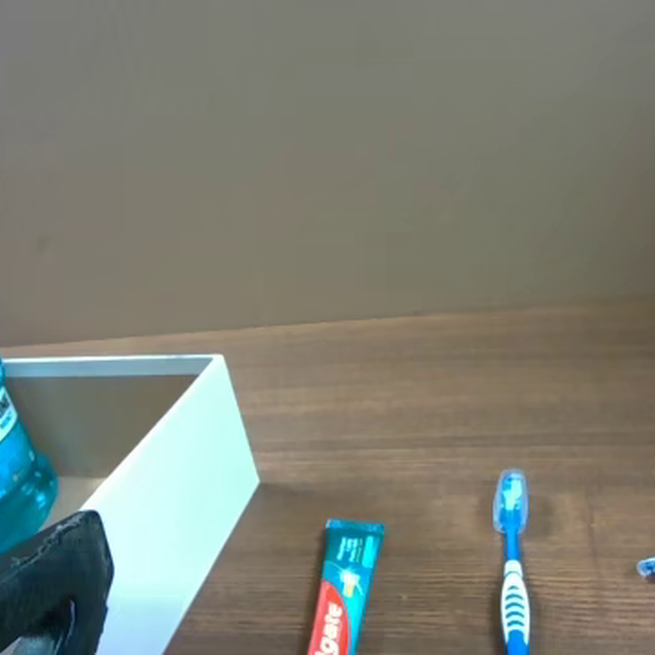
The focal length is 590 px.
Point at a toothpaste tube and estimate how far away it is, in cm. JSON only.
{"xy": [353, 537], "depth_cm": 33.6}
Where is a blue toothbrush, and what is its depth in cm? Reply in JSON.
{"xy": [512, 506], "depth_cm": 33.2}
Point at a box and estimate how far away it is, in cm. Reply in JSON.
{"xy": [131, 419], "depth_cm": 38.6}
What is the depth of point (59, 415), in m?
0.40
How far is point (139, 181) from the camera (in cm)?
58.7
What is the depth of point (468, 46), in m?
0.51
